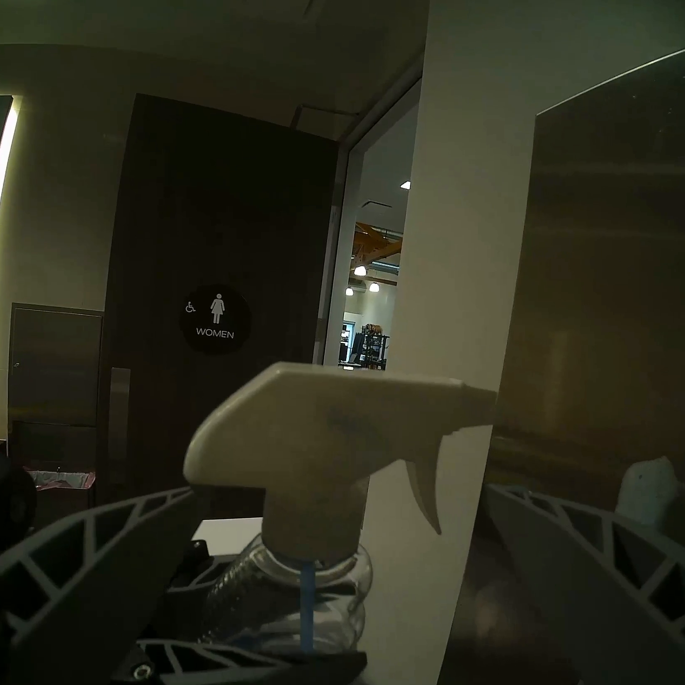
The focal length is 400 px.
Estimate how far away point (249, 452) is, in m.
0.130
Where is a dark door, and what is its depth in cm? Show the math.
Location: (215, 231)
Edge pixels: (105, 296), (315, 324)
Size in pixels = sqrt((315 - 105)^2 + (324 - 296)^2) = 212 px
Actual size ≈ 89.0 cm
Depth = focal length * actual size / size in pixels = 400 * 89.0 / 212 = 167.9 cm
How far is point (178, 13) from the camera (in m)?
1.322
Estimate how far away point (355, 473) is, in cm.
13.6
